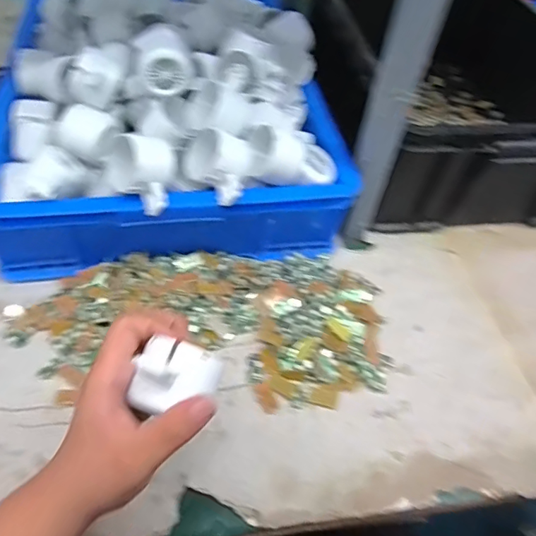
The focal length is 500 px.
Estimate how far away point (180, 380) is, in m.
0.322
